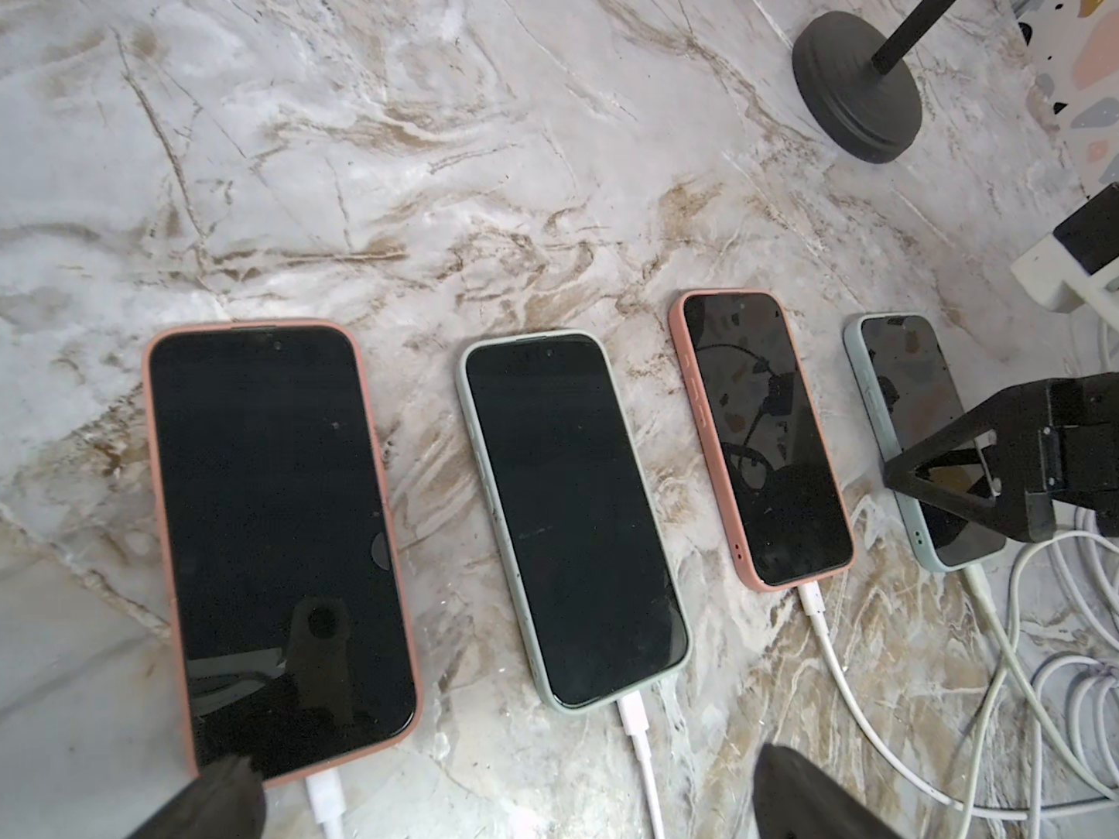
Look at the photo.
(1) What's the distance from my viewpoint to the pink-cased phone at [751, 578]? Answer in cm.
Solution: 25.0 centimetres
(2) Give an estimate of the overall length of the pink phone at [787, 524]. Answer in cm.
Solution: 14.8 centimetres
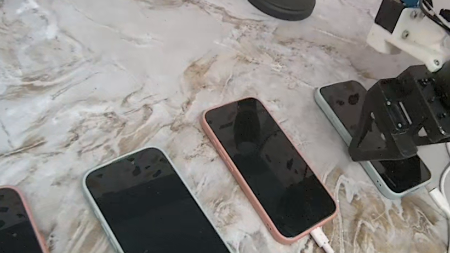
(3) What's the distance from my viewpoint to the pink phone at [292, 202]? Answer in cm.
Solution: 33.0 centimetres
